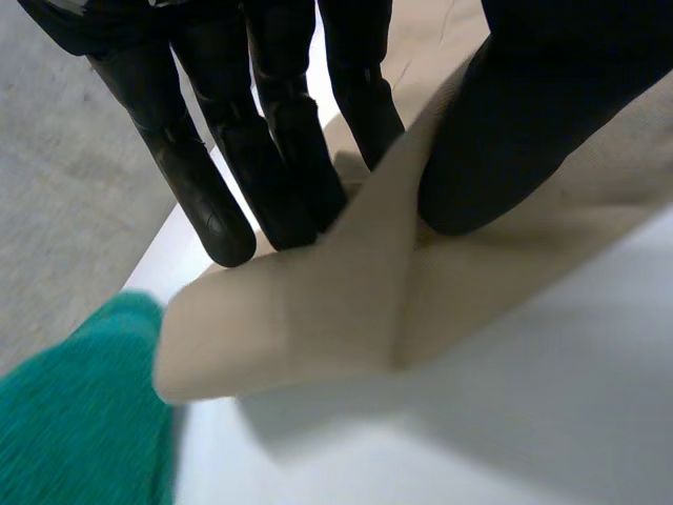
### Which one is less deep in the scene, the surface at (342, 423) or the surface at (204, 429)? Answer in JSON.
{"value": "surface at (342, 423)"}

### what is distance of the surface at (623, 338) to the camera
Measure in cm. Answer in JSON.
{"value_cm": 9.5}

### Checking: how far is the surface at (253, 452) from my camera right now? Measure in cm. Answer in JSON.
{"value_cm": 15.8}

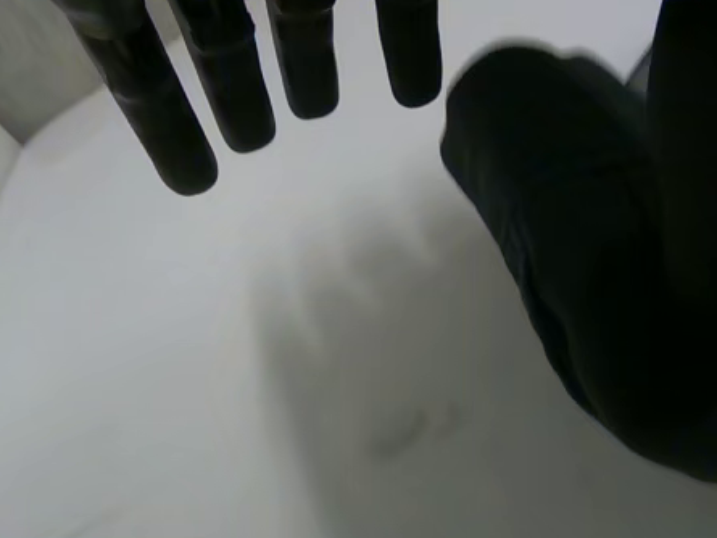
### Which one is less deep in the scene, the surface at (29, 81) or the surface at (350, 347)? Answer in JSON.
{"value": "surface at (350, 347)"}

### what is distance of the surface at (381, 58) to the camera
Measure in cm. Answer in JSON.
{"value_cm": 34.1}

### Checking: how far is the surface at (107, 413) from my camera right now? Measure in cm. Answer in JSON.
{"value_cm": 23.6}

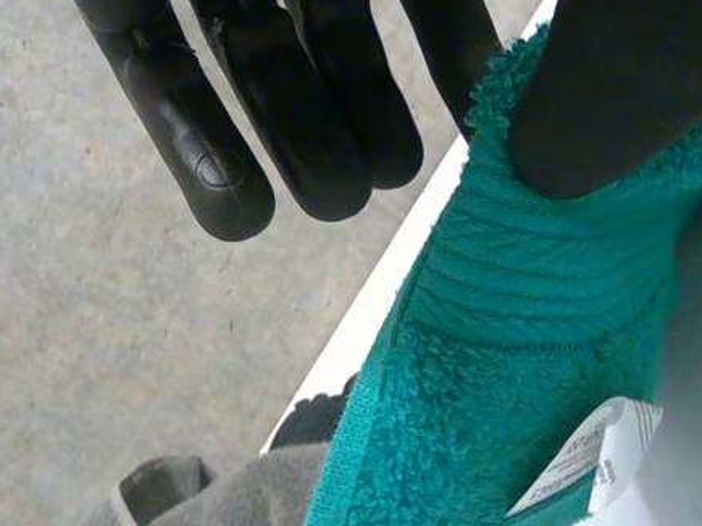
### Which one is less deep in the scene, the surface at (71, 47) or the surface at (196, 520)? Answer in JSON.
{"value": "surface at (196, 520)"}

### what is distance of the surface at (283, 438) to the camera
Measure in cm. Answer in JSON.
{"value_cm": 50.4}

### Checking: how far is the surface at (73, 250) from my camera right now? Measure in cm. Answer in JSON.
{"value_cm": 64.6}

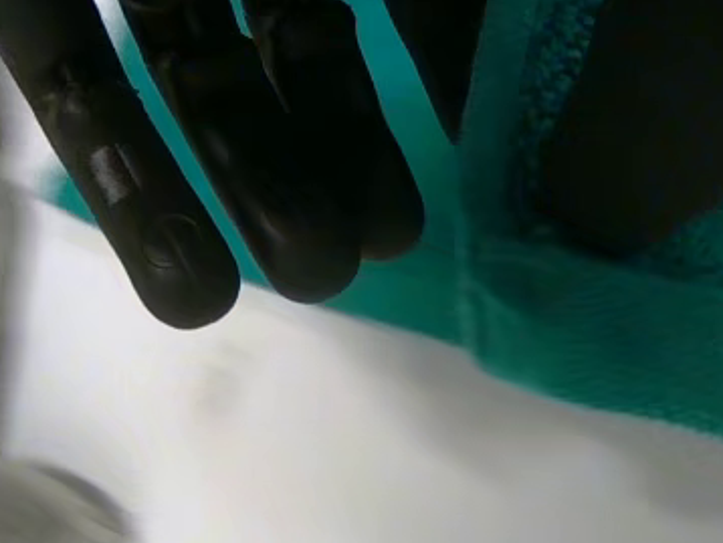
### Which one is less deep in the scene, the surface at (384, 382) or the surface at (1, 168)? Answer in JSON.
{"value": "surface at (384, 382)"}

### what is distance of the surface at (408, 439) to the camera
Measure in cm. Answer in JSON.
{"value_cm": 22.5}

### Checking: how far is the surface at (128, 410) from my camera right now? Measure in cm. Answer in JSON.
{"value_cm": 29.2}

